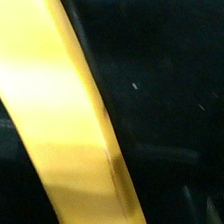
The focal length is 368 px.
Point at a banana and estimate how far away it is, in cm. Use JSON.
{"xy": [41, 90], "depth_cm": 15.5}
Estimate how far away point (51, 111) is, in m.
0.159
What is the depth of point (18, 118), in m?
0.159
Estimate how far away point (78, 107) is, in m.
0.162
